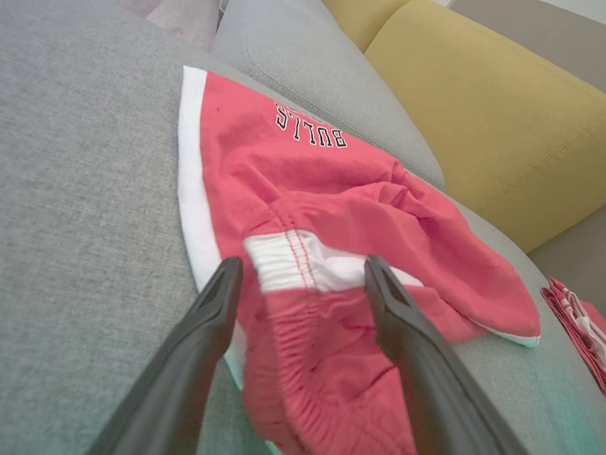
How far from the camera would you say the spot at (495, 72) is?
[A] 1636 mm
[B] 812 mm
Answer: [B] 812 mm
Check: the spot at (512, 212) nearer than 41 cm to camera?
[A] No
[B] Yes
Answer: [A] No
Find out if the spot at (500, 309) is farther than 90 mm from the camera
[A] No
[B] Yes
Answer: [B] Yes
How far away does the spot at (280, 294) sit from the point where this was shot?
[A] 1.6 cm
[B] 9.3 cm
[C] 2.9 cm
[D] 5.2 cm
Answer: [B] 9.3 cm
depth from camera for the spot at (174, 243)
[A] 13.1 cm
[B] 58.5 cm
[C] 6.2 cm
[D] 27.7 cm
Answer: [A] 13.1 cm
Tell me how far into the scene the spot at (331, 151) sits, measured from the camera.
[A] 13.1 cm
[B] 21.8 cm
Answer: [B] 21.8 cm
